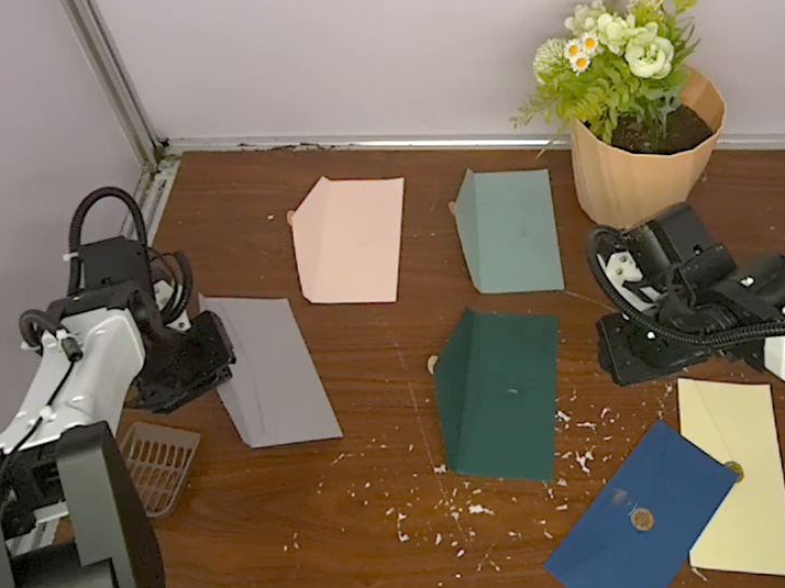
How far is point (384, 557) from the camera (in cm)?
85.0
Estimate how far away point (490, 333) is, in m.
1.029
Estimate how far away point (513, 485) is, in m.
0.898
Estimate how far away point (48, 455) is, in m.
0.477
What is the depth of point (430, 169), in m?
1.199
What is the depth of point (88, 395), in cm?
52.4
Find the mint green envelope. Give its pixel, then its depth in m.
(508, 220), 1.136 m
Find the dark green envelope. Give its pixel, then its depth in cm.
(497, 369), 99.9 cm
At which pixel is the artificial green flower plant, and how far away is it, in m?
(614, 70), 0.900 m
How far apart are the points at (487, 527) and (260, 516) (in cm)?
25.3
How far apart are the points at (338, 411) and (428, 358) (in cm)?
12.5
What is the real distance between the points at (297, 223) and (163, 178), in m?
0.284
